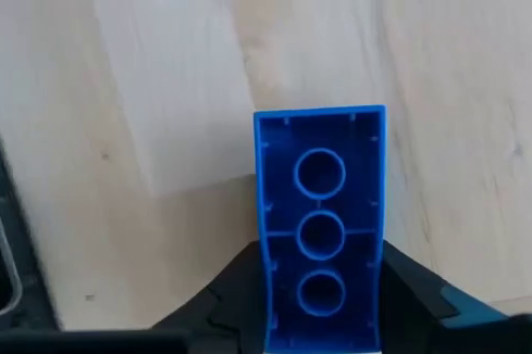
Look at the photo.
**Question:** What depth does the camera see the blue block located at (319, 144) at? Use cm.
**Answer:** About 8.5 cm from the camera.

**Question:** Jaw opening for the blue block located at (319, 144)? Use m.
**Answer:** I'd say 0.029 m.

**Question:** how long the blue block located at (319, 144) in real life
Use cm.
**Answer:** I'd say 5.9 cm.

